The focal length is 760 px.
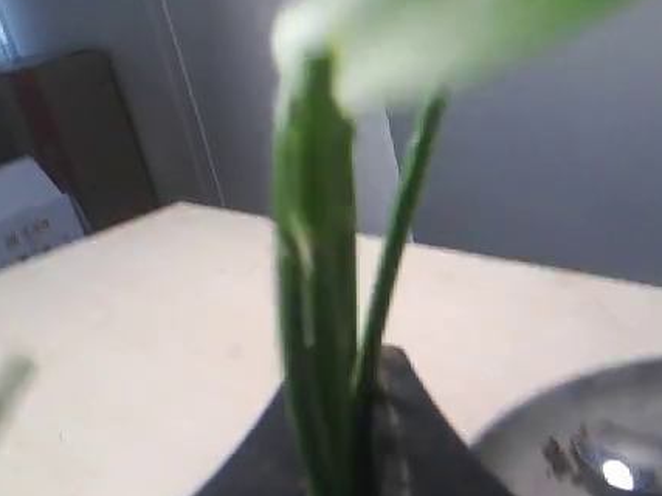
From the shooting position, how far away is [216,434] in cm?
41.7

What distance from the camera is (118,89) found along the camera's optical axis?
74.33 inches

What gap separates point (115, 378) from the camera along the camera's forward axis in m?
0.501

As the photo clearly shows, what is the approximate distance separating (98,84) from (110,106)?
5.8 cm

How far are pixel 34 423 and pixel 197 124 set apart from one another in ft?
4.243

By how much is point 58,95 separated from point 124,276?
1254 millimetres

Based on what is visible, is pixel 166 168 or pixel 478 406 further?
pixel 166 168

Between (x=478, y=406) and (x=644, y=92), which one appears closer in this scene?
(x=478, y=406)

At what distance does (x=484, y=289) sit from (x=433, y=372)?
96 millimetres

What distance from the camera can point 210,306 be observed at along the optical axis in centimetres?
56.9

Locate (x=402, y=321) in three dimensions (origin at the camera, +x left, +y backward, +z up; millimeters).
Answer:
(-45, -485, -46)

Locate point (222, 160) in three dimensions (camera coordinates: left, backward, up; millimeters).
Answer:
(240, -1688, 194)

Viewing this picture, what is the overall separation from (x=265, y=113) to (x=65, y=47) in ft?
2.865

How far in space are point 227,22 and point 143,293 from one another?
96.2 centimetres

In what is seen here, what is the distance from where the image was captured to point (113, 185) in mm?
1865

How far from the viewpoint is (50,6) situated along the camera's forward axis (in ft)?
6.674

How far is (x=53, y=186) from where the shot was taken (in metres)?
1.657

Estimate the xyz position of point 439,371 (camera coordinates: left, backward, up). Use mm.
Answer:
(-60, -425, -68)

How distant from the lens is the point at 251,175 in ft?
5.307

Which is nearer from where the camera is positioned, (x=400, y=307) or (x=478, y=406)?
(x=478, y=406)

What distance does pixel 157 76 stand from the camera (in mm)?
1747

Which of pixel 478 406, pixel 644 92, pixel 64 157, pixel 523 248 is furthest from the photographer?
pixel 64 157

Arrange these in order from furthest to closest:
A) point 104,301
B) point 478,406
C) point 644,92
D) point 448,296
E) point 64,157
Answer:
point 64,157, point 644,92, point 104,301, point 448,296, point 478,406
